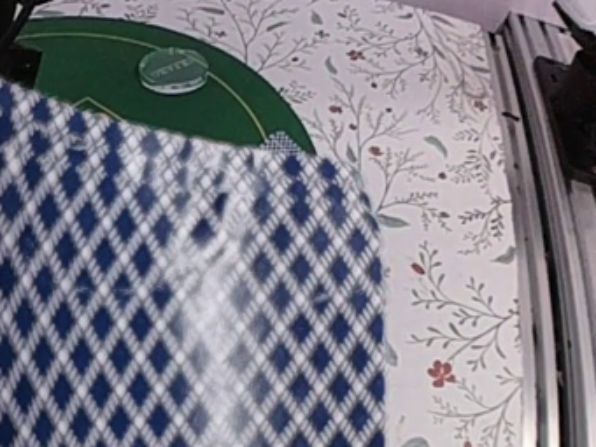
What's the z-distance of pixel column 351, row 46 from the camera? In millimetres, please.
586 millimetres
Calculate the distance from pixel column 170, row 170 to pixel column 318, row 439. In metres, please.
0.031 metres
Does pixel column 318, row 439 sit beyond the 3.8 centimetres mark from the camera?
yep
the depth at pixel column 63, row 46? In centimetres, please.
52.5 centimetres
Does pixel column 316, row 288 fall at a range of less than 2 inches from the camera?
nope
